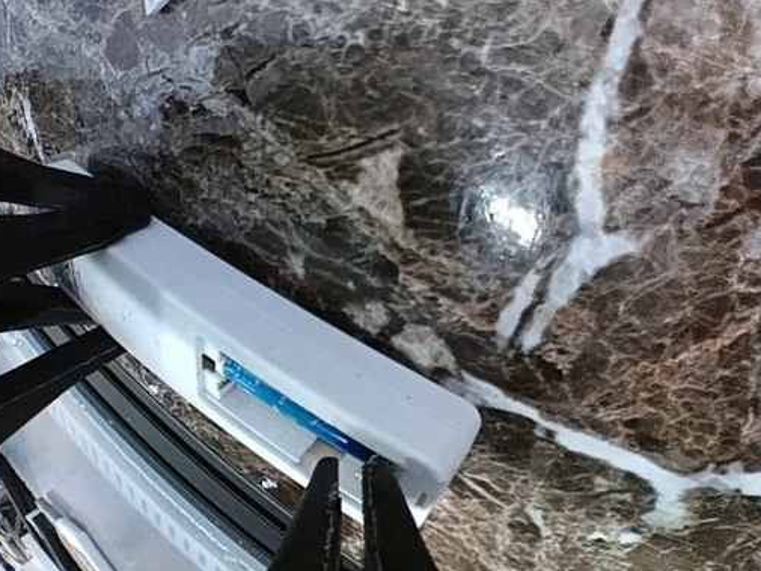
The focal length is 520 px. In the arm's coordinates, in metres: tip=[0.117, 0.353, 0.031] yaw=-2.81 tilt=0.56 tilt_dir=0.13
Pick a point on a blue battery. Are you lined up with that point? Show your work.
Blue battery: at (235, 372)
Spot straight below the gripper: (403, 415)
Gap right in the picture ≈ -0.029 m
Gap up in the picture ≈ 0.013 m
Picture right, in the arm's axes = (cos(yaw), sin(yaw)) = (cos(-2.81), sin(-2.81)) = (-0.946, -0.326)
Picture up, in the arm's axes = (-sin(yaw), cos(yaw)) = (0.326, -0.946)
Move = gap right * picture right + gap up * picture up = -0.029 * (-0.946, -0.326) + 0.013 * (0.326, -0.946) = (0.032, -0.003) m
Goal = tip + move = (0.117, 0.353) + (0.032, -0.003) = (0.149, 0.350) m
Length of the move = sqrt(0.032^2 + (-0.003)^2) = 0.032 m
Lined up (within 0.02 m)? 0.032 >= 0.02, so no
